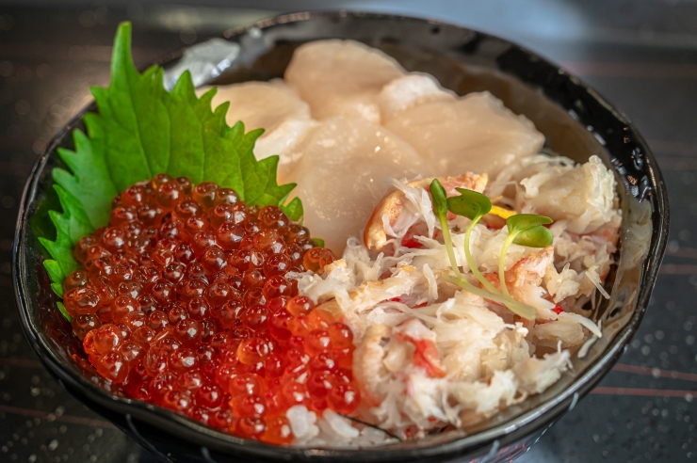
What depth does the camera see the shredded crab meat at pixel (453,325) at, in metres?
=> 0.190 metres
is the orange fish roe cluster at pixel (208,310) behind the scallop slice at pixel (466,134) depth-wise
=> no
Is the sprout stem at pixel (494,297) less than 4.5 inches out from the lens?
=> no
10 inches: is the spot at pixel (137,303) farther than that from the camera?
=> no
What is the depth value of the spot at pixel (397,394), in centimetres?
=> 18.2 centimetres
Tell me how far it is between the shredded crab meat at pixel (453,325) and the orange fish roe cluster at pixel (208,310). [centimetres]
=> 5.2 centimetres
